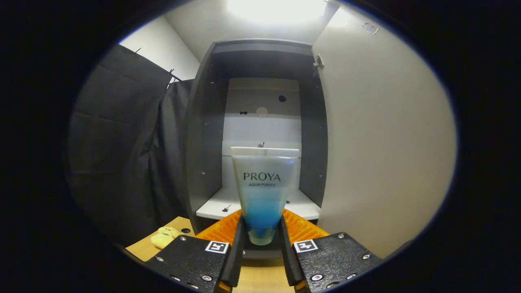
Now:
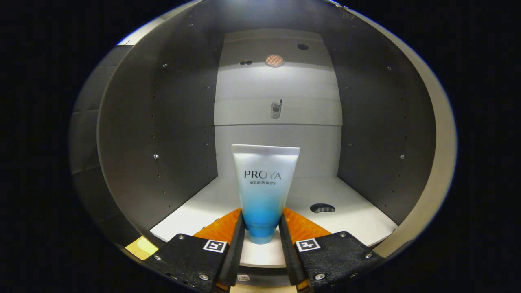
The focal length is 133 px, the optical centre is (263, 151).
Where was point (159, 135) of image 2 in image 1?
[202, 162]
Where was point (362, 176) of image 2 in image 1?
[309, 186]
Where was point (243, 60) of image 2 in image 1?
[241, 110]
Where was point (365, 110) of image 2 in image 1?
[311, 150]
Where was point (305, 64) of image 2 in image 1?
[282, 115]
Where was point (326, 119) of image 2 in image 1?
hidden
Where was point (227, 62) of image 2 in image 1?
[230, 110]
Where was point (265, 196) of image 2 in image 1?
moved
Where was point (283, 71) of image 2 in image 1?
[267, 120]
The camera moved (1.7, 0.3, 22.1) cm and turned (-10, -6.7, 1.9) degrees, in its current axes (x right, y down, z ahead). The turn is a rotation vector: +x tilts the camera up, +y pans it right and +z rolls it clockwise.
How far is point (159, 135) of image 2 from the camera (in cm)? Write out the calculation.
Same point in image 1: (202, 162)
Lens distortion: too large to triangulate
Depth ~ 14.6 cm
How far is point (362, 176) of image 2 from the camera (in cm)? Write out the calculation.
Same point in image 1: (309, 186)
Lens distortion: too large to triangulate
Depth ~ 20.8 cm
